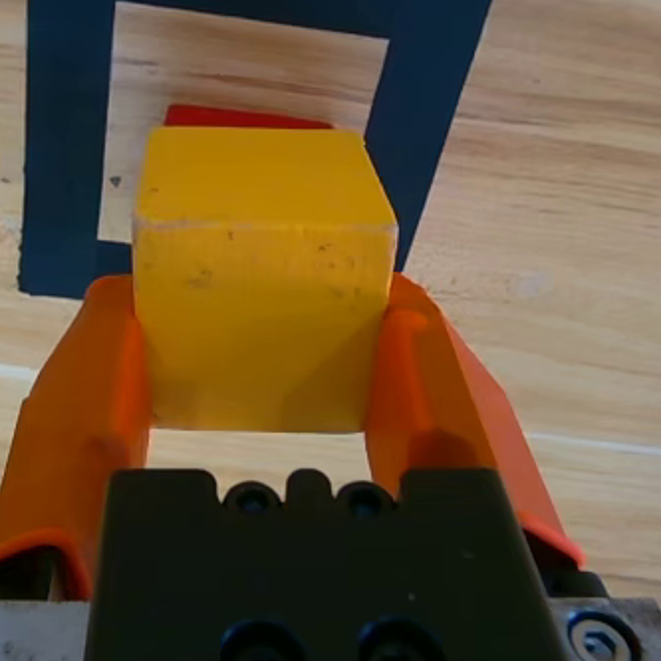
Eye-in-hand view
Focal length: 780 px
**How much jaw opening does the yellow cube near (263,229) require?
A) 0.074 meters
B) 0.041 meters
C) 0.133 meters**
B

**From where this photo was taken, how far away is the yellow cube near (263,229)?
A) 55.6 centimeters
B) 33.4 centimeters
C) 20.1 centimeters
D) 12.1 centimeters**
D

